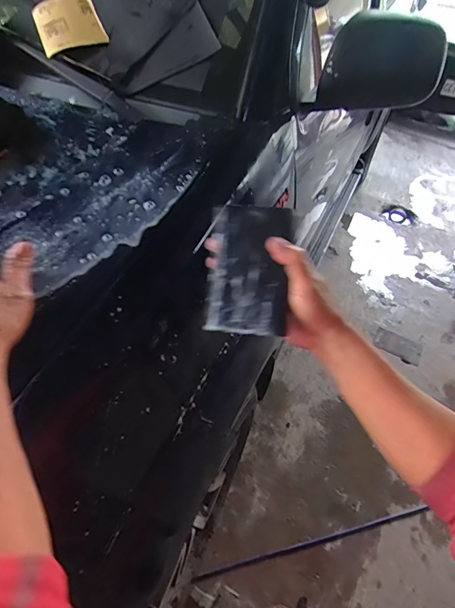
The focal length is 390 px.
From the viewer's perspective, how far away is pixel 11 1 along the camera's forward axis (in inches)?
32.14

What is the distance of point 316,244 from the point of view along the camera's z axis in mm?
2356

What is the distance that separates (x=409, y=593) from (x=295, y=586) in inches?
15.85

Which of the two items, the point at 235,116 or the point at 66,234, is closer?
the point at 66,234

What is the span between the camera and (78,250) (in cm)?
49.8

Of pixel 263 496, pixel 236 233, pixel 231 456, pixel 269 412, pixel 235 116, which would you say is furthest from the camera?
pixel 269 412

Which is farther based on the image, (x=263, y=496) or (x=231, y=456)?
(x=263, y=496)

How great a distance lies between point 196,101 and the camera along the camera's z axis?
74.6 centimetres

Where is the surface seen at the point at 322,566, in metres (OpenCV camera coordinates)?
(0.338, 0.936, 1.381)

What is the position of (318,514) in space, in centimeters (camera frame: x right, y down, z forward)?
(35.2, 81.5, 150.0)

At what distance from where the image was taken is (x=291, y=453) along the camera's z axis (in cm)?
166.2

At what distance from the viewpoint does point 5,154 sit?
571 mm

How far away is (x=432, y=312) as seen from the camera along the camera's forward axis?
8.377ft

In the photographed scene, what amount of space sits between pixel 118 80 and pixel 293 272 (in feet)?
2.01

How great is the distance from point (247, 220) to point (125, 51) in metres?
0.59

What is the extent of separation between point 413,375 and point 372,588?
3.564 ft

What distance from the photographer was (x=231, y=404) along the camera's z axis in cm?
96.6

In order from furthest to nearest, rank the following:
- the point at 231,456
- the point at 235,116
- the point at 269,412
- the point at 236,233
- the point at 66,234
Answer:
1. the point at 269,412
2. the point at 231,456
3. the point at 235,116
4. the point at 66,234
5. the point at 236,233

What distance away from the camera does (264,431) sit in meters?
1.70

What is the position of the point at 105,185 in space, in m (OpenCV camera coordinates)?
(-0.178, -0.172, 0.563)

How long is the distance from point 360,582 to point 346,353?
1363 mm

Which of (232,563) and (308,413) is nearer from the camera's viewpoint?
(232,563)

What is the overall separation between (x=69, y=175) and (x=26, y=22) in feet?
1.57
